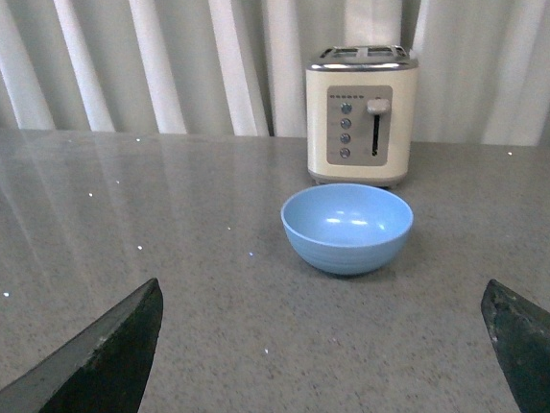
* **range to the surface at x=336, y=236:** 45 centimeters
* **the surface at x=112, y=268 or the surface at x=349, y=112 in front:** the surface at x=112, y=268
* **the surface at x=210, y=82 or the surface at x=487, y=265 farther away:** the surface at x=210, y=82
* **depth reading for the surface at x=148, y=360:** 9 centimeters
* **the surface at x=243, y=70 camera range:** 78 centimeters
